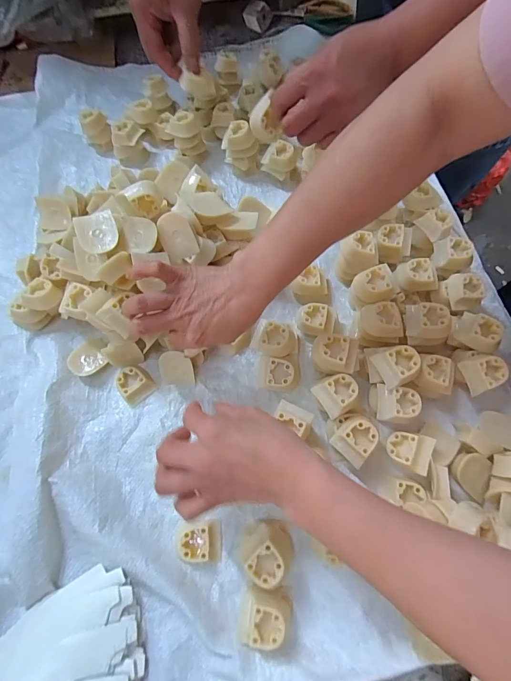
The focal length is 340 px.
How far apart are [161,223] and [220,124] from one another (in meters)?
0.260

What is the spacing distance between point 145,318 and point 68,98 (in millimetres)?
513

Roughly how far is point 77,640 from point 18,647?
0.174 ft

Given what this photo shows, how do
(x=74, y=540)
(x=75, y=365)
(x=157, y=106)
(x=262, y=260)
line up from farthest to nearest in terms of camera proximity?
(x=157, y=106) → (x=75, y=365) → (x=74, y=540) → (x=262, y=260)

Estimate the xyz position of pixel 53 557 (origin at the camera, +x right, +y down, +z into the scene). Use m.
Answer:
(-0.192, 0.206, 0.319)

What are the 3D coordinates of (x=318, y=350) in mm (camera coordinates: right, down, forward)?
(66, 10, 349)

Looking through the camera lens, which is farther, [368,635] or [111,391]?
[111,391]

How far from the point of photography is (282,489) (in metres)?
0.235

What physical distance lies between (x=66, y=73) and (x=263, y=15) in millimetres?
369

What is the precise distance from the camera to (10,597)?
0.314 metres

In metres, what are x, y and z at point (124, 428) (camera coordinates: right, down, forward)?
(-0.149, 0.100, 0.382)

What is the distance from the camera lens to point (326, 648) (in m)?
0.297

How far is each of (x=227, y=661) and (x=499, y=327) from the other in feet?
1.377

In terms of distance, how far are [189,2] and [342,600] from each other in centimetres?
65.9

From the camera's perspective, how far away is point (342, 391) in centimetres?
35.1

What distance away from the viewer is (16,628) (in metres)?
0.305

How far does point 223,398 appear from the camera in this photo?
39.3 centimetres

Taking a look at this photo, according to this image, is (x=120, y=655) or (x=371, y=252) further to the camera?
(x=371, y=252)

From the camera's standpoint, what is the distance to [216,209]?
38.1cm

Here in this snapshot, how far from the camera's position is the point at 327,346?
349 millimetres

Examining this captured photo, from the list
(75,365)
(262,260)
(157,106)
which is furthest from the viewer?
(157,106)

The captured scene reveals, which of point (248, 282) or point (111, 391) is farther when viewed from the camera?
point (111, 391)

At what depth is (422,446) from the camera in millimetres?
338
